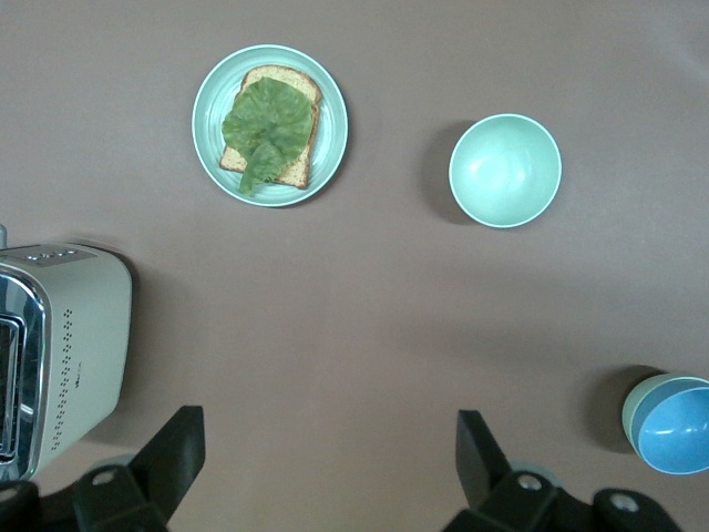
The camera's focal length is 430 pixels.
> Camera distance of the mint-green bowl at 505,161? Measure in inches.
It's about 21.9 in away.
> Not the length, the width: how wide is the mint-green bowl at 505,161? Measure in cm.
I'd put it at 13.4 cm.
